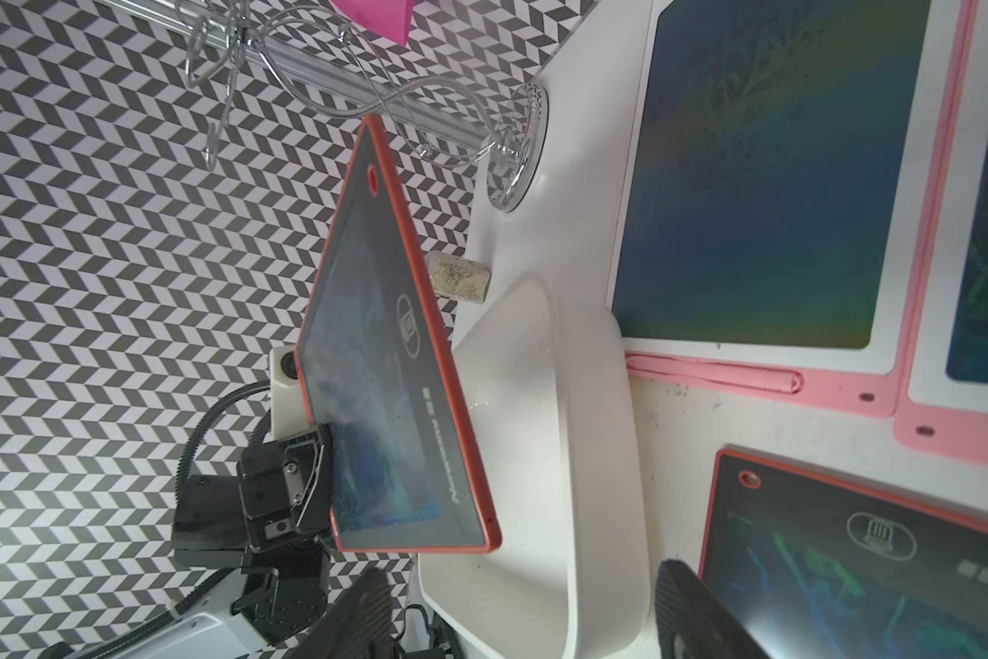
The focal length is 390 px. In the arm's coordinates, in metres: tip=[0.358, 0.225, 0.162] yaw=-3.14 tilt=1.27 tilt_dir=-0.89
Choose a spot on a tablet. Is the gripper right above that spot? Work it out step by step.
Tablet: pixel (390, 389)
Spot straight below the gripper: (491, 579)
Offset right in the picture ≈ -0.052 m
Offset up in the picture ≈ 0.056 m
Picture right, in the arm's axes = (cos(yaw), sin(yaw)) = (cos(-3.14), sin(-3.14)) = (-1.000, -0.002)
Picture up, in the arm's axes = (-sin(yaw), cos(yaw)) = (0.002, -1.000)
Move = offset right * picture right + offset up * picture up = -0.052 * (-1.000, -0.002) + 0.056 * (0.002, -1.000) = (0.052, -0.056) m
Target = tip + move = (0.358, 0.225) + (0.052, -0.056) = (0.410, 0.169) m
Distance to move = sqrt(0.052^2 + (-0.056)^2) = 0.076 m
Lined up (within 0.02 m)? 0.076 >= 0.02, so no
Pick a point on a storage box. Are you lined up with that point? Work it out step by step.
Storage box: pixel (598, 481)
Spot straight below the gripper: (491, 579)
Offset right in the picture ≈ -0.081 m, ignoring height (the point only appears right of the landing spot because of the viewpoint)
Offset up in the picture ≈ 0.032 m
Picture right, in the arm's axes = (cos(yaw), sin(yaw)) = (cos(-3.14), sin(-3.14)) = (-1.000, -0.002)
Picture up, in the arm's axes = (-sin(yaw), cos(yaw)) = (0.002, -1.000)
Move = offset right * picture right + offset up * picture up = -0.081 * (-1.000, -0.002) + 0.032 * (0.002, -1.000) = (0.081, -0.032) m
Target = tip + move = (0.358, 0.225) + (0.081, -0.032) = (0.439, 0.193) m
Distance to move = sqrt(0.081^2 + (-0.032)^2) = 0.087 m
Lined up (within 0.02 m)? 0.087 >= 0.02, so no
